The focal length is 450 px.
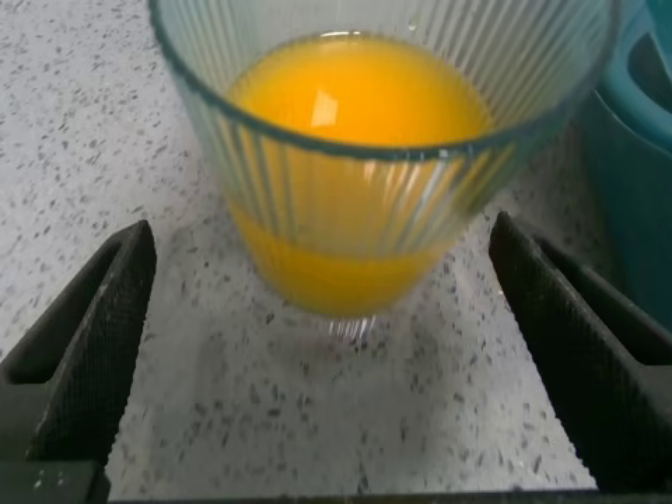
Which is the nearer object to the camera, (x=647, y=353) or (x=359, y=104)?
(x=647, y=353)

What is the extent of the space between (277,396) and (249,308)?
0.03 meters

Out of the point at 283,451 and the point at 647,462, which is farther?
the point at 283,451

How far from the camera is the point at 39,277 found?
16.5cm

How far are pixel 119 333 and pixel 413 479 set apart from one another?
0.338 feet

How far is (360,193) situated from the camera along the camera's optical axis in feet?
0.25

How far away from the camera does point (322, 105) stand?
123 mm

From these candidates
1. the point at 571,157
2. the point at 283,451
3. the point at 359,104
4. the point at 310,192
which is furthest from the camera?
the point at 571,157

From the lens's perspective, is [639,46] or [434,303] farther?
[434,303]

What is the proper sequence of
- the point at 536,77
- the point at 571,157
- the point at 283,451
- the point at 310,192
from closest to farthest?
the point at 310,192
the point at 536,77
the point at 283,451
the point at 571,157

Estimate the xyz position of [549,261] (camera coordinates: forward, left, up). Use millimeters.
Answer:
(110, -49, -2)

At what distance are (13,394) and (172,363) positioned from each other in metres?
0.09

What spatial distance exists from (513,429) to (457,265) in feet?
0.19

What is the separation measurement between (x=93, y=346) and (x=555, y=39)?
0.363ft

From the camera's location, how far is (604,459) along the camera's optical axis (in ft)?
0.30

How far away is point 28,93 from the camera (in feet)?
0.66

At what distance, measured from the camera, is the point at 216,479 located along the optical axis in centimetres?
14.1

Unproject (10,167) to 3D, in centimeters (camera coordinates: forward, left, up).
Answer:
(18.4, 14.3, 3.7)

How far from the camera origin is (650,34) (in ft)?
0.40

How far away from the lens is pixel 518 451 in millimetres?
152

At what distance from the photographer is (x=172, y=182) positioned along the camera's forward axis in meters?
0.19

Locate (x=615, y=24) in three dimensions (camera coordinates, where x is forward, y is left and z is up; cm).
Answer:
(8.1, -4.7, 3.9)

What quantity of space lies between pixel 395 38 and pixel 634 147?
6.8 cm
